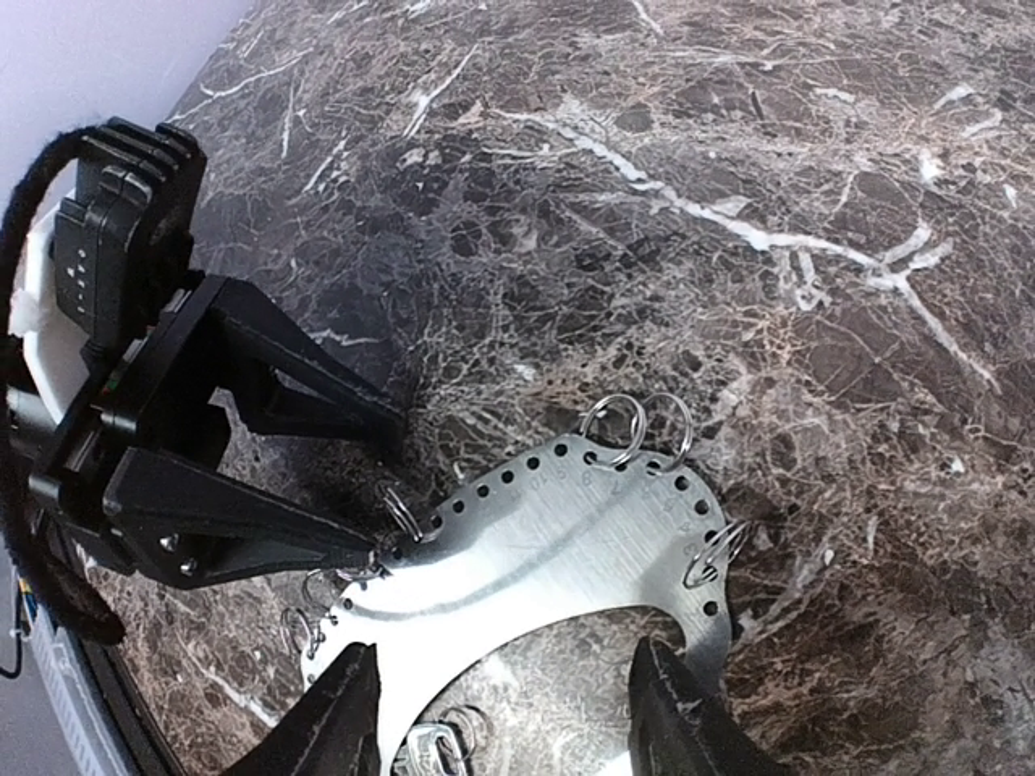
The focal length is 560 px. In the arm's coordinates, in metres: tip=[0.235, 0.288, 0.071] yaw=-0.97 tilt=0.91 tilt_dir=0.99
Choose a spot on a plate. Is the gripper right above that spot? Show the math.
Plate: at (550, 542)
Where the gripper would land: (601, 642)
Error right in the picture ≈ -0.014 m
Error up in the picture ≈ 0.030 m
Picture right, in the arm's axes = (cos(yaw), sin(yaw)) = (cos(-0.97), sin(-0.97)) = (0.565, -0.825)
Picture up, in the arm's axes = (-sin(yaw), cos(yaw)) = (0.825, 0.565)
Move = error right · picture right + error up · picture up = -0.014 · (0.565, -0.825) + 0.030 · (0.825, 0.565) = (0.017, 0.028) m
Target = tip + move = (0.235, 0.288) + (0.017, 0.028) = (0.252, 0.316) m
Distance to move = √(0.017² + 0.028²) = 0.033 m
Lined up (within 0.02 m)? 0.033 ≥ 0.02, so no
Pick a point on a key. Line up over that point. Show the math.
Key: at (424, 754)
Where the gripper would land: (601, 642)
Error right in the picture ≈ -0.061 m
Error up in the picture ≈ -0.042 m
Picture right, in the arm's axes = (cos(yaw), sin(yaw)) = (cos(-0.97), sin(-0.97)) = (0.565, -0.825)
Picture up, in the arm's axes = (-sin(yaw), cos(yaw)) = (0.825, 0.565)
Move = error right · picture right + error up · picture up = -0.061 · (0.565, -0.825) + (-0.042) · (0.825, 0.565) = (-0.069, 0.027) m
Target = tip + move = (0.235, 0.288) + (-0.069, 0.027) = (0.166, 0.315) m
Distance to move = √((-0.069)² + 0.027²) = 0.074 m
Lined up to begin with (within 0.02 m)? 0.074 ≥ 0.02, so no
